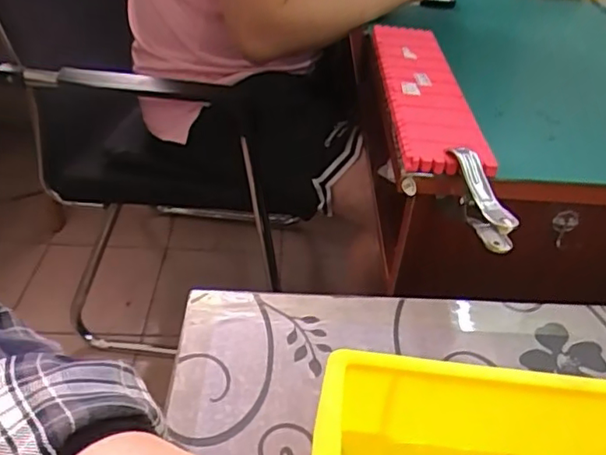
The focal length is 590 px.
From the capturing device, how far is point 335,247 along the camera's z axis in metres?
1.669

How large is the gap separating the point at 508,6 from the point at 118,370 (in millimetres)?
897

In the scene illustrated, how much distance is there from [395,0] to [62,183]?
78.1cm

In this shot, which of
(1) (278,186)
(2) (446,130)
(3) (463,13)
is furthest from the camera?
(1) (278,186)

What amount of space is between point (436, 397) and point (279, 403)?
0.115 meters

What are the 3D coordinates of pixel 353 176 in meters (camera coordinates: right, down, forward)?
(0.076, -0.077, 0.883)

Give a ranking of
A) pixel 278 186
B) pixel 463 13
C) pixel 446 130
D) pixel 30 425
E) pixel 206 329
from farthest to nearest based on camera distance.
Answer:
pixel 278 186, pixel 463 13, pixel 446 130, pixel 206 329, pixel 30 425

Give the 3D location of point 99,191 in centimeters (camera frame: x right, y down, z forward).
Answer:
(-40.5, -7.2, 118.2)

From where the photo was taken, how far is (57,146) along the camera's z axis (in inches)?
45.81

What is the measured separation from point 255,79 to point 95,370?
711 mm

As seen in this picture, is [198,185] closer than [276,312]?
No

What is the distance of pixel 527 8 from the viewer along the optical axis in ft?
3.104

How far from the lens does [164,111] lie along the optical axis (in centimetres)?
99.5

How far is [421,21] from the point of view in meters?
0.862

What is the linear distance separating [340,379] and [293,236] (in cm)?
138.5

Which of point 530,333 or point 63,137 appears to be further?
point 63,137

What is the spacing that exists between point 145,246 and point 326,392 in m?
1.335

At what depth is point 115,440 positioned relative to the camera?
225 mm

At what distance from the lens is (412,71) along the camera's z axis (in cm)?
65.4

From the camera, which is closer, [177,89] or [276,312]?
[276,312]

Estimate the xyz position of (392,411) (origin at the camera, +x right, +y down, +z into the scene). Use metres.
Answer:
(0.055, 0.113, 0.357)

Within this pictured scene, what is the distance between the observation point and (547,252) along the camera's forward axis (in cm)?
57.0

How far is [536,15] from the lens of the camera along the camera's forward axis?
0.943 meters
